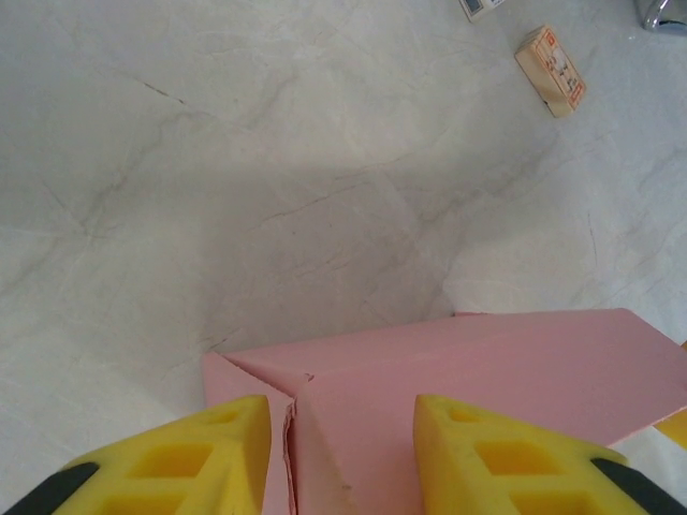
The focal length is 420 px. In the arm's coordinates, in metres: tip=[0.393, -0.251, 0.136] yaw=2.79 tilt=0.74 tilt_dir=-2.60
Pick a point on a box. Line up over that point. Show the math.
Box: pixel (542, 58)
Where the gripper would land: (334, 415)
Error right in the picture: about 0.213 m
Error up in the picture: about 0.192 m
Picture right, in the arm's axes = (cos(yaw), sin(yaw)) = (cos(2.79), sin(2.79)) = (-0.939, 0.344)
Picture up, in the arm's axes = (-sin(yaw), cos(yaw)) = (-0.344, -0.939)
Move = error right * picture right + error up * picture up = 0.213 * (-0.939, 0.344) + 0.192 * (-0.344, -0.939) = (-0.266, -0.107) m
Goal = tip + move = (0.393, -0.251) + (-0.266, -0.107) = (0.127, -0.358) m
Length of the move = sqrt((-0.266)^2 + (-0.107)^2) = 0.287 m
Lined up already (within 0.02 m)? 0.287 >= 0.02, so no
